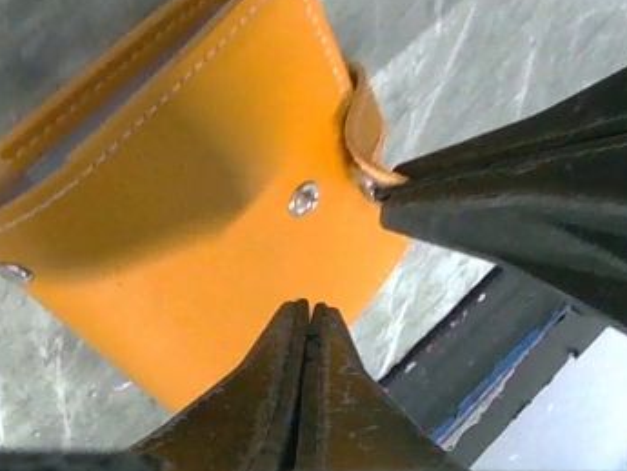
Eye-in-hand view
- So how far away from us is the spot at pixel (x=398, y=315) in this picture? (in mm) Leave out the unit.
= 270
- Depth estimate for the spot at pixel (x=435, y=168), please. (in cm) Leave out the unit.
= 16.7
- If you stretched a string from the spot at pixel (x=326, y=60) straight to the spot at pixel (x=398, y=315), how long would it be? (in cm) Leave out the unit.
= 12.8
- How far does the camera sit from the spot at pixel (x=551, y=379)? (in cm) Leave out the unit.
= 39.8
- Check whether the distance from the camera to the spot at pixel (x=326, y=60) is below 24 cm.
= Yes.
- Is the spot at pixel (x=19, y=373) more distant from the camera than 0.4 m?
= No.
